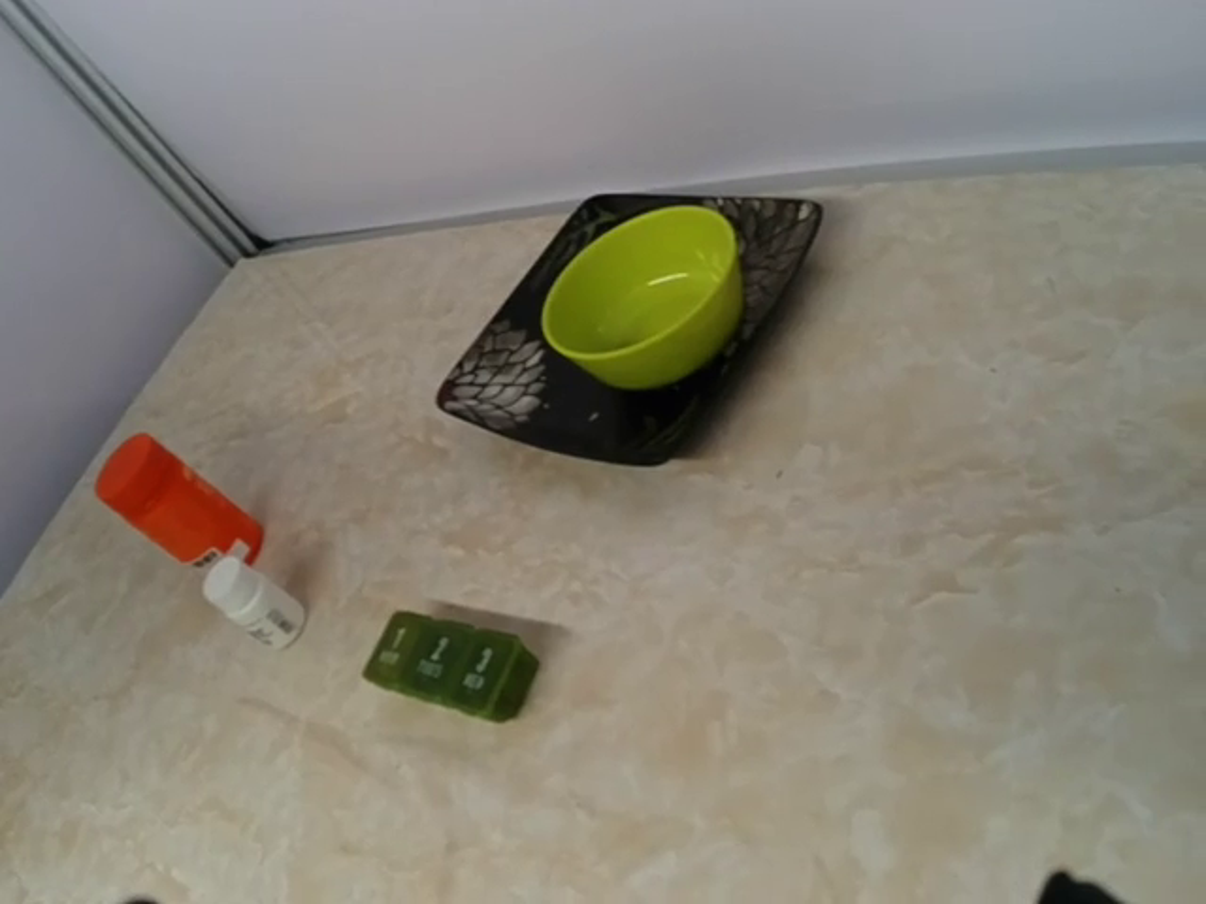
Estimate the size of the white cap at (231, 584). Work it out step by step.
Actual span: about 2.9 cm
Opposite edges: (215, 606), (246, 565)
Span in pixels = sqrt((246 - 215)^2 + (606 - 565)^2) = 51 px
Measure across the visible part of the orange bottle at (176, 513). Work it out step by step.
Actual span: about 4.9 cm
Opposite edges: (155, 541), (203, 481)
Span in pixels = sqrt((203 - 155)^2 + (541 - 481)^2) = 77 px
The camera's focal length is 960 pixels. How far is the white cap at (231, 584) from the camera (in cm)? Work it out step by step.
Distance from the camera = focal length * actual span / span in pixels = 960 * 2.9 / 51 = 54.6 cm
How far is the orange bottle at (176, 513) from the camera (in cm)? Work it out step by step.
Distance from the camera = focal length * actual span / span in pixels = 960 * 4.9 / 77 = 61.1 cm
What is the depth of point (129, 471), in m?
0.56
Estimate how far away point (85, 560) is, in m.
0.75
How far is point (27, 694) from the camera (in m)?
0.67
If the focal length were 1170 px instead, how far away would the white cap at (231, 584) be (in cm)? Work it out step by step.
Distance from the camera = focal length * actual span / span in pixels = 1170 * 2.9 / 51 = 66.5 cm
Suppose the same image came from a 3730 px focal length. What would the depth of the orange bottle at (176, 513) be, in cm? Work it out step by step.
Distance from the camera = focal length * actual span / span in pixels = 3730 * 4.9 / 77 = 237.4 cm
